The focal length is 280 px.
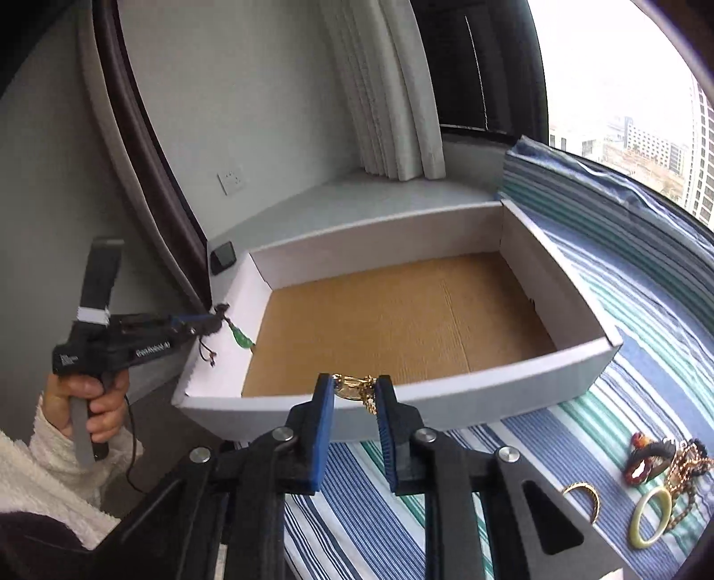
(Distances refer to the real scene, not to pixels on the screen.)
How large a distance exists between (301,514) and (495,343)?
0.307m

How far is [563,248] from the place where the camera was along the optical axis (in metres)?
0.410

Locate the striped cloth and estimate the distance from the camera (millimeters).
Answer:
(357, 504), 227 millimeters

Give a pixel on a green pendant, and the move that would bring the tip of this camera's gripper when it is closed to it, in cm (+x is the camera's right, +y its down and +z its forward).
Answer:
[244,340], offset (-16.9, 1.3, 26.9)

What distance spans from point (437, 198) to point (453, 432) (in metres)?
0.582

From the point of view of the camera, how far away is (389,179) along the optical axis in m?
0.829

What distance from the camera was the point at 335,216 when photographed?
27.84 inches

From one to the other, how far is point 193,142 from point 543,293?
1.013 m

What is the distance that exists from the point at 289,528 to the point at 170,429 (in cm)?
132.4

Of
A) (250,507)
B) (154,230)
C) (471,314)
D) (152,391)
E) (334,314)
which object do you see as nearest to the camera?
(250,507)

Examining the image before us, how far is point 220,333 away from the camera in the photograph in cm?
34.5

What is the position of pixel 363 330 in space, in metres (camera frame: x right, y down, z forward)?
(0.014, 0.031, 0.392)

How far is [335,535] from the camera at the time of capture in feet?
0.674

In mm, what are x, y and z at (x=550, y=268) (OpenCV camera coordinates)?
(247, -50, 277)

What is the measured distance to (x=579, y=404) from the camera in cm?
22.6

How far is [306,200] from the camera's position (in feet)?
2.830

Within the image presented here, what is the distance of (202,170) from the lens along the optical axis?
0.741 m

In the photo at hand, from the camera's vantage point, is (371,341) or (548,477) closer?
(548,477)

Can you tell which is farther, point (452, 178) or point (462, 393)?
point (452, 178)

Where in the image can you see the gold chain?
(355, 387)
